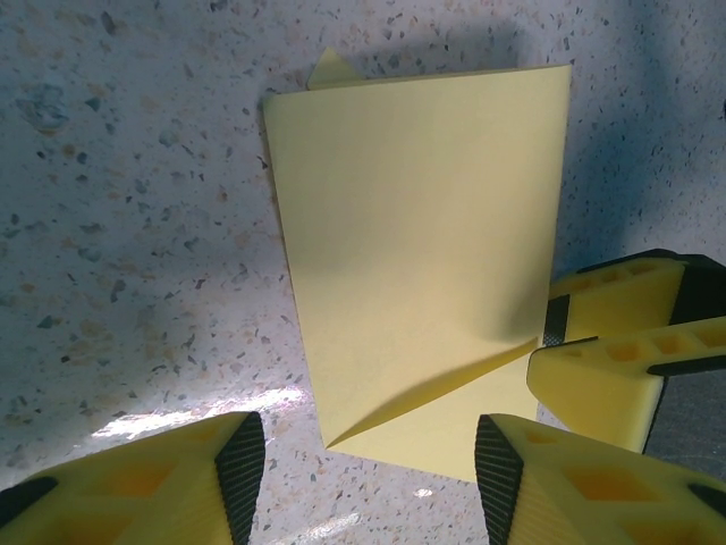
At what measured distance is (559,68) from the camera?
0.464 feet

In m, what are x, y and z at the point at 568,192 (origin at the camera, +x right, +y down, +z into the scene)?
(0.088, -0.034, 0.188)

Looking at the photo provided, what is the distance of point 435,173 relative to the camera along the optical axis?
5.15 inches

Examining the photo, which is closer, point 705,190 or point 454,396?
point 454,396

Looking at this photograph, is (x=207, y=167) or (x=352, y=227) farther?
(x=352, y=227)

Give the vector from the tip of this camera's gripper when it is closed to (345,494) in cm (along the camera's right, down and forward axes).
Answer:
(-0.7, 4.1, 5.6)

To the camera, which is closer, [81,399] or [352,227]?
[81,399]

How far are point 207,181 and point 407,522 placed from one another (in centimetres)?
15.1

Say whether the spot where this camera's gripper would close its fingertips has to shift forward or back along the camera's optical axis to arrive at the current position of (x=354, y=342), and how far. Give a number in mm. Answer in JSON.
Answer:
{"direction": "forward", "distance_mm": 41}

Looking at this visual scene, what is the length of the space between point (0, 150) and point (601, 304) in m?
0.187

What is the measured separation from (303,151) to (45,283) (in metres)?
0.062

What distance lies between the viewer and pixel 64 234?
0.282 feet

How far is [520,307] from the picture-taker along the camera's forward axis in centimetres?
16.5

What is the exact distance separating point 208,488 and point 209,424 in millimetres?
19

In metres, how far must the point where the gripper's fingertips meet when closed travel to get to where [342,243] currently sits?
0.052

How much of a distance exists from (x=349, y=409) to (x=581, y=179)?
0.139 meters

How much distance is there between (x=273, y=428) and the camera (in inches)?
4.95

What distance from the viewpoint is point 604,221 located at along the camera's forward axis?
0.211 m

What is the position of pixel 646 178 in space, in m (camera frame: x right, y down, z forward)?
(0.147, -0.048, 0.228)

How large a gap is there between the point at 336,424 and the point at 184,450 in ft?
0.241

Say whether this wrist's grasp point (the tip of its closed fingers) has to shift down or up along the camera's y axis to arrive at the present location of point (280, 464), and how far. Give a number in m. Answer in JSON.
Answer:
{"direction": "down", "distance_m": 0.023}

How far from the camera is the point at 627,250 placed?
0.234 meters

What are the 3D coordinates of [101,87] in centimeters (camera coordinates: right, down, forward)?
(-5.0, -3.5, 8.4)

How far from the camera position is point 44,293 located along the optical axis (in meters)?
0.086

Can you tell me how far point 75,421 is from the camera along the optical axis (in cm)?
9.5

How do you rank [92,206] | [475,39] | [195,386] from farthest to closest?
[475,39], [195,386], [92,206]

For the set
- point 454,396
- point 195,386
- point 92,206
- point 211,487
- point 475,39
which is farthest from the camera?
point 454,396
